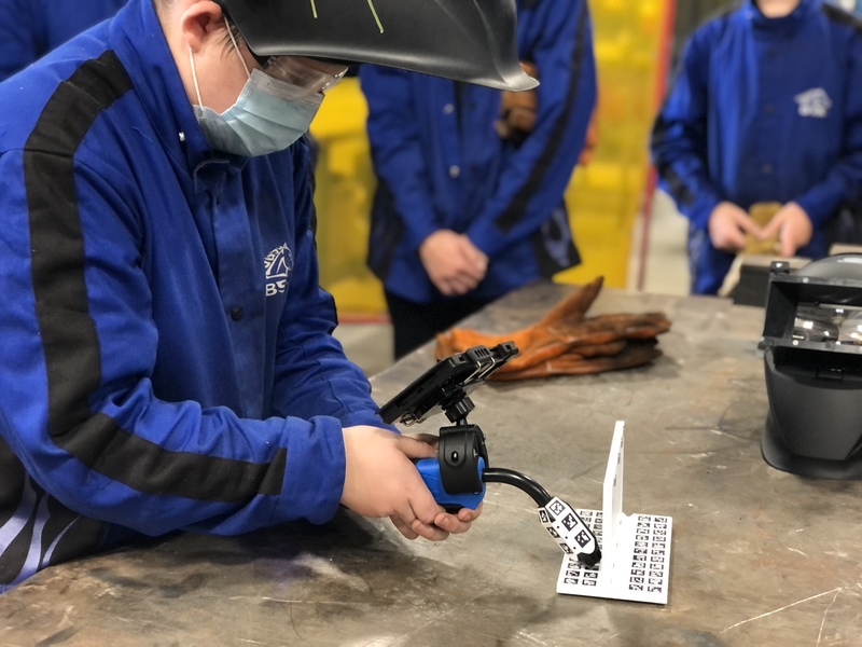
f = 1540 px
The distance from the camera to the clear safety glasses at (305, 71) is 60.2 in.
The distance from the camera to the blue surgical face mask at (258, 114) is 61.0 in.
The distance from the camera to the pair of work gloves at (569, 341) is 86.9 in.
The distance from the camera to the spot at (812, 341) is 72.4 in.
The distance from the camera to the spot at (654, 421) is 79.2 in.
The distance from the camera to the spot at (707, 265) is 126.0 in.
